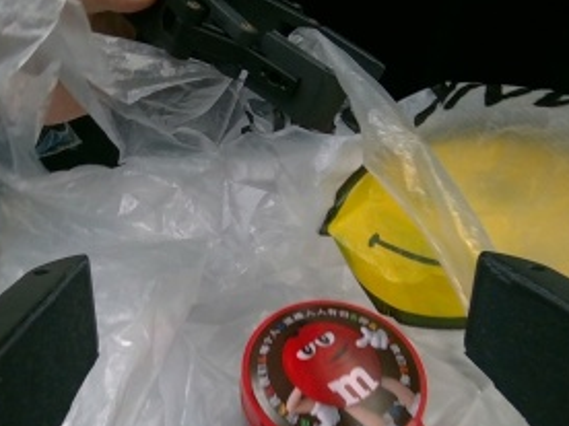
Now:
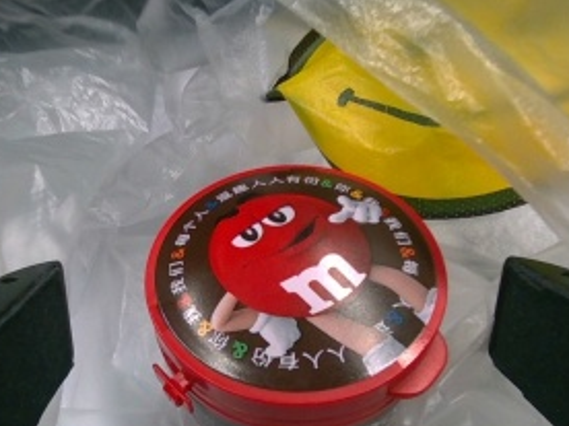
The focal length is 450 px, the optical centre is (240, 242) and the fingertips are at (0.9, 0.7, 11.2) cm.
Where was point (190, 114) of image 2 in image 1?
[257, 224]
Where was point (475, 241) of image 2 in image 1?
[454, 346]
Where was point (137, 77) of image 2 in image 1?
[215, 182]
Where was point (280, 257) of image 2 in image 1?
[327, 367]
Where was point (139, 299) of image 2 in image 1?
[207, 379]
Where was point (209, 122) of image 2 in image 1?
[272, 234]
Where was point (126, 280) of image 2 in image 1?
[193, 359]
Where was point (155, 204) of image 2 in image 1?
[224, 289]
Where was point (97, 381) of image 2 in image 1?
out of view
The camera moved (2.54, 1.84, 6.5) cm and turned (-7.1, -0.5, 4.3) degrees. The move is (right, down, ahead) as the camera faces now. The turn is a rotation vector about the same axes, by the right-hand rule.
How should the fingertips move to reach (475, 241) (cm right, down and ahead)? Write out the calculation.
In image 1: (454, 346)
Lens distortion: small
Without the rotation = (454, 346) rotated by (7.1, 0.5, -4.3) degrees = (460, 273)
Parallax in y = 273 − 241 = 32 px
Pixels from centre = 273 − 242 = 31 px
Depth = (focal length × move down − pixels from centre × move ahead) ÷ parallax = (450 × 1.84 − 31 × 6.5) ÷ 32 = (828 − 201.5) ÷ 32 = 626.5 ÷ 32 = 19.6 cm
Right of the camera = (x − centre x) × depth ÷ focal length = (475 − 240) × 19.6 ÷ 450 = 10.2 cm
Down from the camera = (y − centre y) × depth ÷ focal length = (241 − 242) × 19.6 ÷ 450 = 0.0 cm
From the fingertips = (right, down, depth) − fingertips = (10.2, 0.0, 19.6) − (0.9, 0.7, 11.2) = (9.3, -0.7, 8.4) cm
Would closing now pinch that exact spot? no
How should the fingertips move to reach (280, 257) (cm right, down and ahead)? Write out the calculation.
In image 1: (327, 367)
Lens distortion: small
Without the rotation = (327, 367) rotated by (7.1, 0.5, -4.3) degrees = (336, 302)
Parallax in x = 336 − 280 = 56 px
Pixels from centre = 336 − 240 = 96 px
Depth = (focal length × move right − pixels from centre × move ahead) ÷ parallax = (450 × 2.54 − 96 × 6.5) ÷ 56 = (1143 − 624) ÷ 56 = 519 ÷ 56 = 9.3 cm
Right of the camera = (x − centre x) × depth ÷ focal length = (280 − 240) × 9.3 ÷ 450 = 0.8 cm
Down from the camera = (y − centre y) × depth ÷ focal length = (257 − 242) × 9.3 ÷ 450 = 0.3 cm
From the fingertips = (right, down, depth) − fingertips = (0.8, 0.3, 9.3) − (0.9, 0.7, 11.2) = (-0.1, -0.4, -1.9) cm
Would closing now pinch that exact spot? yes
